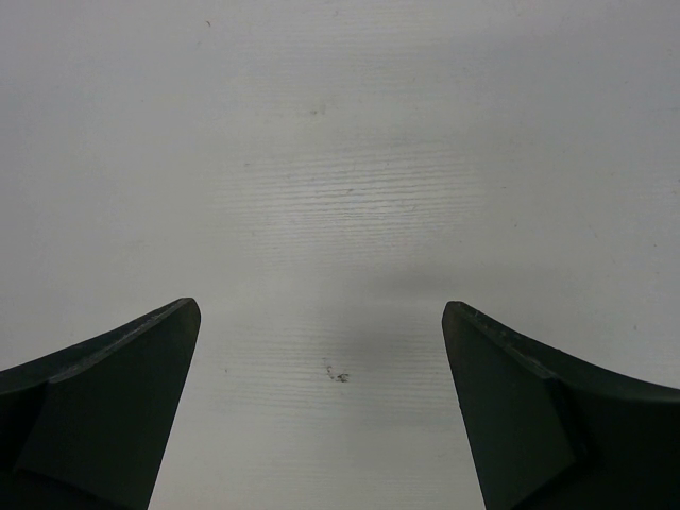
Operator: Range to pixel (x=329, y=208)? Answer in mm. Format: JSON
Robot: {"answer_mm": 286}
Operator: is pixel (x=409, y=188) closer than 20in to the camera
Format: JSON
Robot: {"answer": true}
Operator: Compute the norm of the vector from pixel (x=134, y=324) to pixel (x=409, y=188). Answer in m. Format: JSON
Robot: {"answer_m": 0.207}
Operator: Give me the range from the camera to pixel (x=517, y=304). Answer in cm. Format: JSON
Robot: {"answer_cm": 27.4}
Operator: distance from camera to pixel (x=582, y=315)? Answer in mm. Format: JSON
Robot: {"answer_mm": 270}
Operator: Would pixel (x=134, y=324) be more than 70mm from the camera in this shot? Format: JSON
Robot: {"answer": true}
